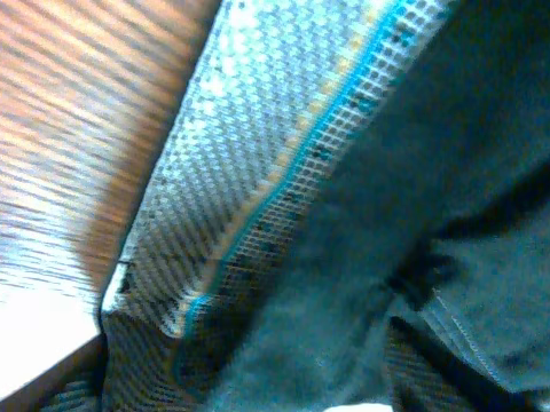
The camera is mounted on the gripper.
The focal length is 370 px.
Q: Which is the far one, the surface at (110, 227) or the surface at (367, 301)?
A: The surface at (367, 301).
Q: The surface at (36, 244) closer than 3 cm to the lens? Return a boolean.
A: False
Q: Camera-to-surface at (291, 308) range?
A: 9.5 cm.
